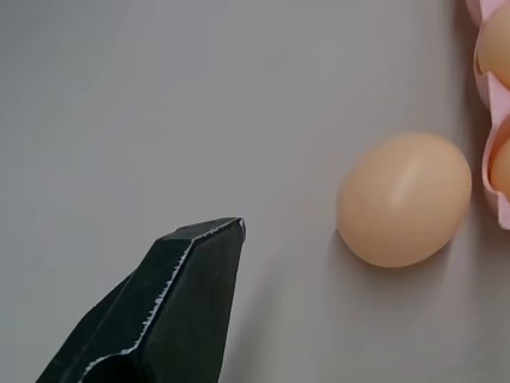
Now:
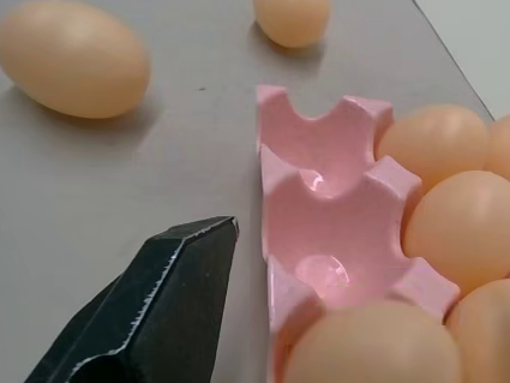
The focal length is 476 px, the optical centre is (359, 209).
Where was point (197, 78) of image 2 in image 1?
out of view
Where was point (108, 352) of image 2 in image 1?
on the gripper
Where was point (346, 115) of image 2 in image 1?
out of view
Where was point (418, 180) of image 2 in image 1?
out of view
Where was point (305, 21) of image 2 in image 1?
out of view
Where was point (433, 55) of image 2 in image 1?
out of view
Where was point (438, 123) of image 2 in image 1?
out of view
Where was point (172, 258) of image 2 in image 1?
on the gripper
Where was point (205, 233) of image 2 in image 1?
on the gripper
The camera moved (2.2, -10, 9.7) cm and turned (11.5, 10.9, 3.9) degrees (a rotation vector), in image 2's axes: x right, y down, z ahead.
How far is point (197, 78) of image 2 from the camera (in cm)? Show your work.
Same point in image 1: out of view, so can't triangulate
Estimated depth ≈ 22.1 cm
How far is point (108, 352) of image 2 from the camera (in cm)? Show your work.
Same point in image 1: it moves with the camera, so can't triangulate
Estimated depth ≈ 5.5 cm
